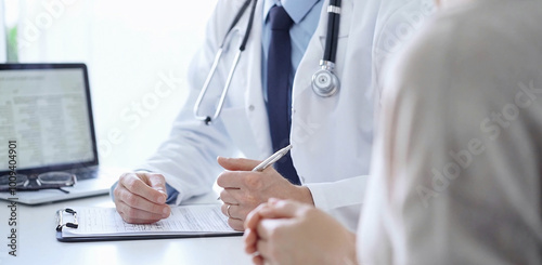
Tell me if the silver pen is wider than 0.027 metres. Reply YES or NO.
NO.
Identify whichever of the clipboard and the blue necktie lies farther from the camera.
The blue necktie.
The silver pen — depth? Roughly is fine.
Approximately 1.4 metres.
